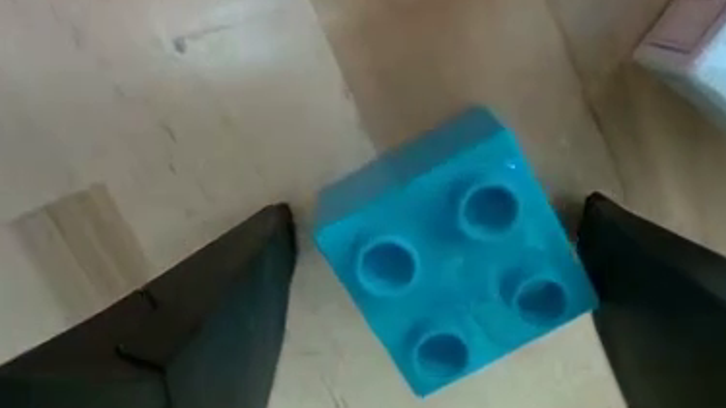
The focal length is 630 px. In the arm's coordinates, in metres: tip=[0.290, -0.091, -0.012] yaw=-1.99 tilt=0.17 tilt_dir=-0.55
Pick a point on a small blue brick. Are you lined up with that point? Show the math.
Small blue brick: pixel (450, 273)
Spot straight below the gripper: (448, 233)
Offset right in the image ~ -0.002 m
Offset up in the image ~ 0.002 m
Image right, in the arm's axes = (cos(yaw), sin(yaw)) = (cos(-1.99), sin(-1.99)) = (-0.407, -0.913)
Image up, in the arm's axes = (-sin(yaw), cos(yaw)) = (0.913, -0.407)
Move = offset right * image right + offset up * image up = -0.002 * (-0.407, -0.913) + 0.002 * (0.913, -0.407) = (0.003, 0.001) m
Goal = tip + move = (0.290, -0.091) + (0.003, 0.001) = (0.293, -0.090) m
Distance to move = sqrt(0.003**2 + 0.001**2) = 0.003 m
Lined up (within 0.02 m)? 0.003 < 0.02, so yes
